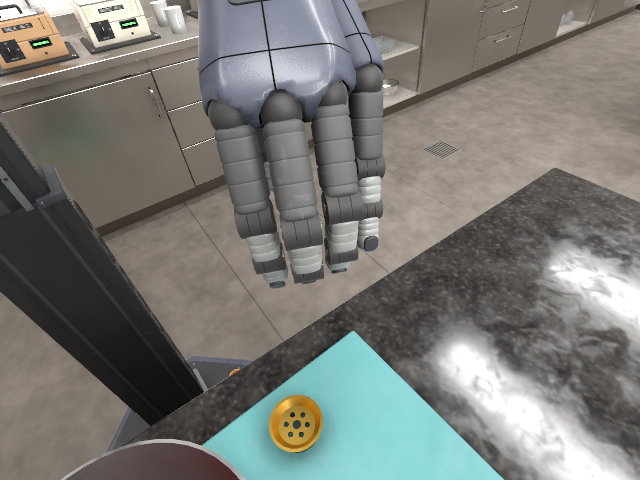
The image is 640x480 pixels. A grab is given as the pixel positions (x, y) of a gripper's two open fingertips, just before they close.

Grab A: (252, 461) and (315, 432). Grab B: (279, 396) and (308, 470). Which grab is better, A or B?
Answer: B

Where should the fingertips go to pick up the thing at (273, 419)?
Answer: [[263, 444], [331, 412]]

